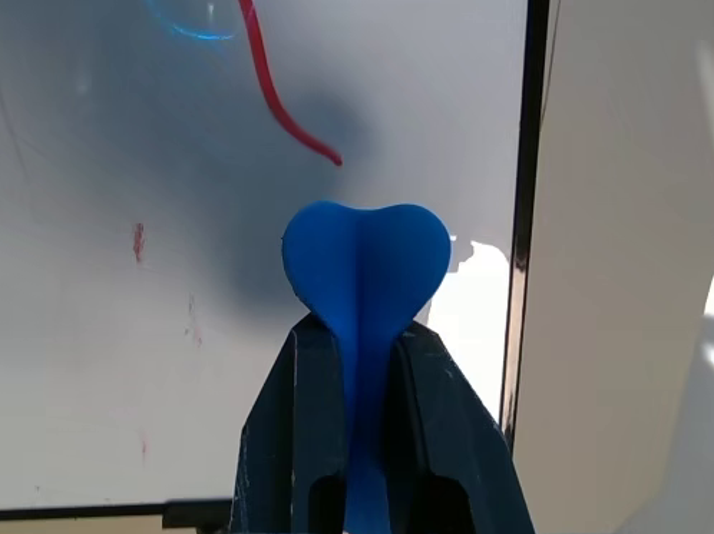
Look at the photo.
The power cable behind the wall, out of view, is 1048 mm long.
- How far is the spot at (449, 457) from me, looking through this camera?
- I'd say 3.1 inches.
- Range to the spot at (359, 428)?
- I'd say 4.2 inches.
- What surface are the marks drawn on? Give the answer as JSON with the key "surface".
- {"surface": "whiteboard"}
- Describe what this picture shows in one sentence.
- A dark gripper with a blue, heart-shaped piece between its fingers is in front of a whiteboard with a curved red line and part of a blue line on it.
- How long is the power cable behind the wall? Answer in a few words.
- 1048 mm
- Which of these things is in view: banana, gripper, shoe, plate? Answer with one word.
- Gripper
